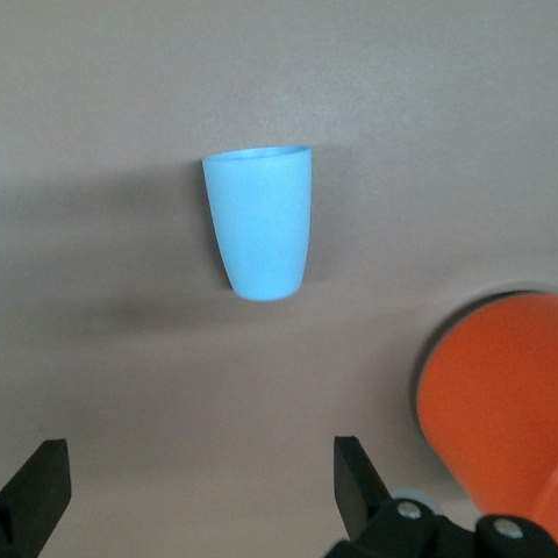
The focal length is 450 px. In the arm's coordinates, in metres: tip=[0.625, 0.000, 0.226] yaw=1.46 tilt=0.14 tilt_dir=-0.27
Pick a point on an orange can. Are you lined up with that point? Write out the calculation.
Orange can: at (509, 401)
Where the gripper would land: (222, 282)
Offset right in the image: about 0.191 m
Offset up in the image: about -0.053 m
Image right, in the arm's axes = (cos(yaw), sin(yaw)) = (cos(1.46), sin(1.46)) = (0.111, 0.994)
Image up, in the arm's axes = (-sin(yaw), cos(yaw)) = (-0.994, 0.111)
Move = offset right * image right + offset up * image up = 0.191 * (0.111, 0.994) + (-0.053) * (-0.994, 0.111) = (0.074, 0.184) m
Target = tip + move = (0.625, 0.000) + (0.074, 0.184) = (0.699, 0.184) m
Distance to move = sqrt(0.074^2 + 0.184^2) = 0.198 m
Lined up (within 0.02 m)? 0.198 >= 0.02, so no
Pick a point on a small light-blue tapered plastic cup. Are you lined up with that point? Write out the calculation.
Small light-blue tapered plastic cup: at (258, 188)
Where the gripper would land: (222, 282)
Offset right in the image: about 0.028 m
Offset up in the image: about 0.083 m
Image right, in the arm's axes = (cos(yaw), sin(yaw)) = (cos(1.46), sin(1.46)) = (0.111, 0.994)
Image up, in the arm's axes = (-sin(yaw), cos(yaw)) = (-0.994, 0.111)
Move = offset right * image right + offset up * image up = 0.028 * (0.111, 0.994) + 0.083 * (-0.994, 0.111) = (-0.079, 0.037) m
Target = tip + move = (0.625, 0.000) + (-0.079, 0.037) = (0.546, 0.037) m
Distance to move = sqrt((-0.079)^2 + 0.037^2) = 0.087 m
Lined up (within 0.02 m)? 0.087 >= 0.02, so no
